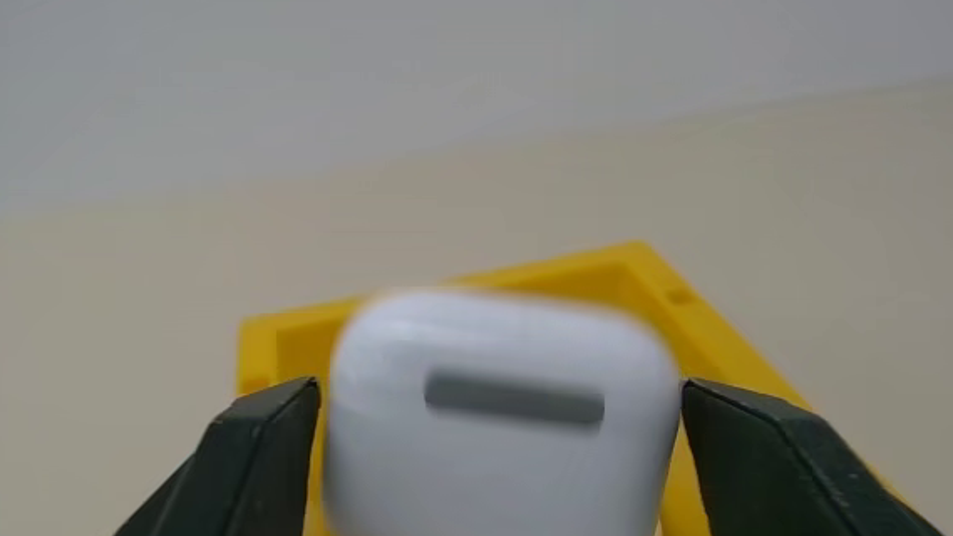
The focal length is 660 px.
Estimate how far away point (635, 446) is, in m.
0.089
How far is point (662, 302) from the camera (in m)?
0.180
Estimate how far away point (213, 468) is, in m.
0.068
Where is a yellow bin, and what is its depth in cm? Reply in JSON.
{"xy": [290, 344], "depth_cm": 17.5}
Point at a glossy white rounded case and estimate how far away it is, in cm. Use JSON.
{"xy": [501, 439], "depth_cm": 8.9}
